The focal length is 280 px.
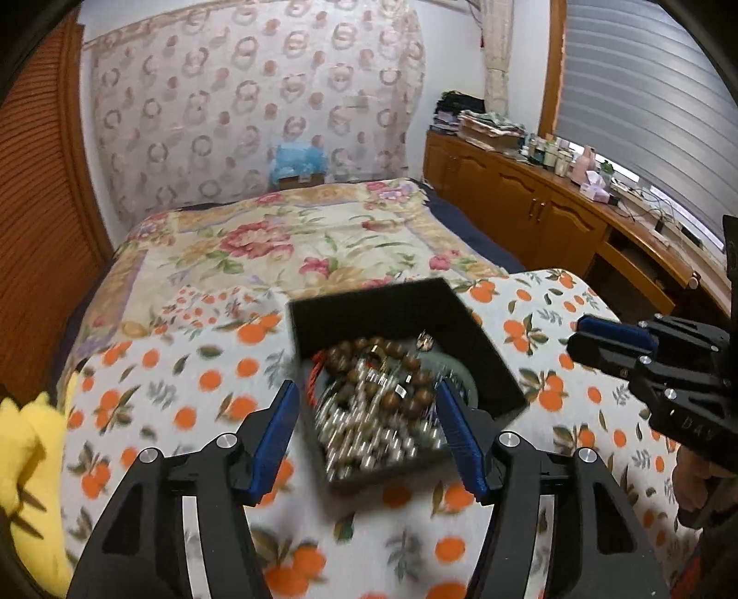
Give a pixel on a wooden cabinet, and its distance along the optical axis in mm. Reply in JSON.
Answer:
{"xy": [531, 208], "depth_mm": 1228}

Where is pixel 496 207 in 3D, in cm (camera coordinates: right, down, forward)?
(74.9, -61.9, 145.4)

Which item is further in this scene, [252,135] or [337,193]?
[252,135]

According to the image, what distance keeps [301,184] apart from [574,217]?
5.036 ft

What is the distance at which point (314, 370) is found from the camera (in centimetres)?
21.6

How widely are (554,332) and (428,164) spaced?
2104mm

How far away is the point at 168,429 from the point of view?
17.0 centimetres

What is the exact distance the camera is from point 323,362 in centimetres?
22.2

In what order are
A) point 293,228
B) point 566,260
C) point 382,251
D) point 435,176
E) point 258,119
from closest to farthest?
point 382,251 → point 293,228 → point 566,260 → point 258,119 → point 435,176

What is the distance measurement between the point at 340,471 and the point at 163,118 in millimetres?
2067

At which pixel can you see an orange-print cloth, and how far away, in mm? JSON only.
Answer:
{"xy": [185, 406], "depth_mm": 187}

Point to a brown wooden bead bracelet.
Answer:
(397, 355)

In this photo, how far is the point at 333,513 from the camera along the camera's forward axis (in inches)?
5.77

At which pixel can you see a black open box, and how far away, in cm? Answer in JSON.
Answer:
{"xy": [383, 304], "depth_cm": 22.3}

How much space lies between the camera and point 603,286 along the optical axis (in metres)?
1.172

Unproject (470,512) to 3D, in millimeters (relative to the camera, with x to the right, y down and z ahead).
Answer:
(68, 134, 147)

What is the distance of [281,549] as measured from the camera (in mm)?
124

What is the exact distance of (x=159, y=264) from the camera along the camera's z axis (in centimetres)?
77.5

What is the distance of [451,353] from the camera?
227mm

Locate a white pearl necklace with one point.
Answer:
(369, 438)

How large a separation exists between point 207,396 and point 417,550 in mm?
193

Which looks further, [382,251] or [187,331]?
[382,251]
